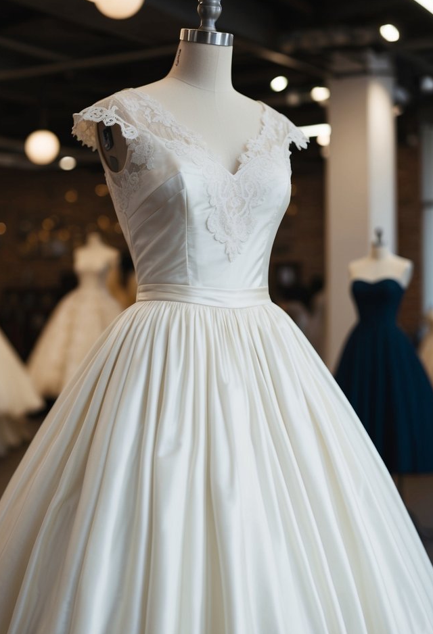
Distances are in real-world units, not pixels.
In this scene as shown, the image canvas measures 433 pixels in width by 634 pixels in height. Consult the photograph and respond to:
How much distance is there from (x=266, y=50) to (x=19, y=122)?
4.86 metres

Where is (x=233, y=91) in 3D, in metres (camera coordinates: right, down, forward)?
(0.04, -0.60, 2.18)

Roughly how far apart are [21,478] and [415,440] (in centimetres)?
248

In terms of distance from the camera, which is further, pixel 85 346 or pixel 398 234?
pixel 398 234

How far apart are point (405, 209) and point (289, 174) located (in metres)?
7.98

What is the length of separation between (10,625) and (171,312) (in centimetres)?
79

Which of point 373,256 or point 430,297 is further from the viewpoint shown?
point 430,297

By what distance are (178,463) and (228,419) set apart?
0.16m

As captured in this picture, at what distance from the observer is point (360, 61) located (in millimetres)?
6731

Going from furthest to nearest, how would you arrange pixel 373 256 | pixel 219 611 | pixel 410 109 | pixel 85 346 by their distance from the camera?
pixel 410 109 → pixel 85 346 → pixel 373 256 → pixel 219 611

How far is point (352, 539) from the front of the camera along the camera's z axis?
1809mm

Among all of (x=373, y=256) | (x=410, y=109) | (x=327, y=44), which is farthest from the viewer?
(x=410, y=109)

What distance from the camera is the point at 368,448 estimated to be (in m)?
2.02

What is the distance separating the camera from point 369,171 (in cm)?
679

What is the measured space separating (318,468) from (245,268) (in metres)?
0.54

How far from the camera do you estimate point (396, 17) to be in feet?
23.0

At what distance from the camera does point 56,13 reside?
5694 mm

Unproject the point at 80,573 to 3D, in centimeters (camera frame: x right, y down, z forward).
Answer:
(-28, 53, 165)

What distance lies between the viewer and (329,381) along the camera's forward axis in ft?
6.76

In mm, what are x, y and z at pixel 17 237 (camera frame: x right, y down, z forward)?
(-3034, -1215, 12375)

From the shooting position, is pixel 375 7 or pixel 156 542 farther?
pixel 375 7

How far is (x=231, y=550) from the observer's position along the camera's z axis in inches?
63.6

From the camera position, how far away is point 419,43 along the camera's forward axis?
642 centimetres
